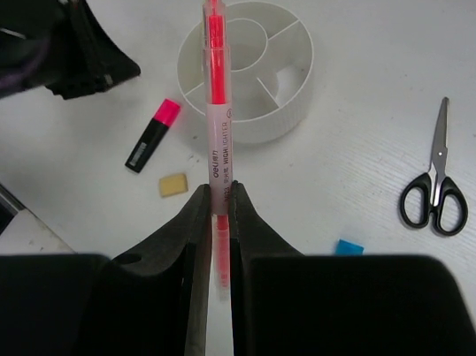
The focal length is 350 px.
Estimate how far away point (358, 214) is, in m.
0.38
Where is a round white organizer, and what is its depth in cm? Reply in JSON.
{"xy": [257, 71], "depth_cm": 34.4}
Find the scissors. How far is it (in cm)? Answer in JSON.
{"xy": [437, 185], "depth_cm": 36.7}
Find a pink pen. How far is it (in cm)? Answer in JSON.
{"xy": [217, 50], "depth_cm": 11.6}
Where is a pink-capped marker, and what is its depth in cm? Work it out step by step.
Location: (165, 117)
Edges: (130, 169), (175, 102)
Size in pixels = sqrt((175 - 130)^2 + (169 - 102)^2) = 81 px
Actual size ≈ 10.4 cm
Distance = focal length * actual size / size in pixels = 350 * 10.4 / 81 = 44.9 cm
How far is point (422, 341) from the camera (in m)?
0.03
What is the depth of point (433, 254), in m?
0.35
